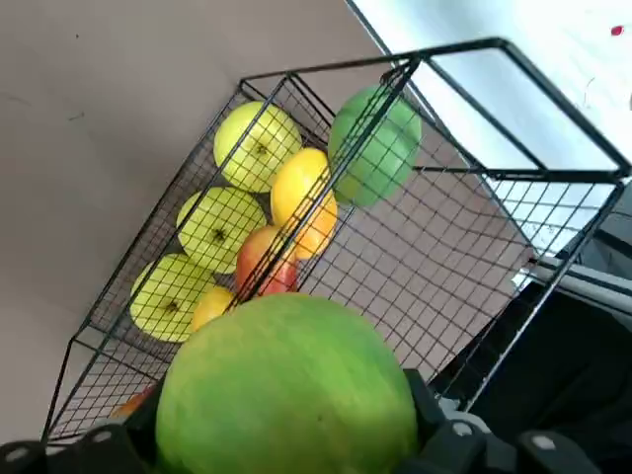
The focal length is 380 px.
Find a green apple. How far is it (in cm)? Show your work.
Position in the image: (273, 138)
Opposite edges: (228, 180), (280, 110)
Size in the image = √((280 - 228)² + (180 - 110)²) = 87 px
True size ≈ 10.5 cm
Depth = focal length × true size / size in the image = 380 × 10.5 / 87 = 45.9 cm
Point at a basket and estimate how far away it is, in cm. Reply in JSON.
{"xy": [448, 257], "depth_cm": 64.1}
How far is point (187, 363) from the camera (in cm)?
11.0
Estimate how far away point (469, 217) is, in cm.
63.5
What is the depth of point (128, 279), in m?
0.539
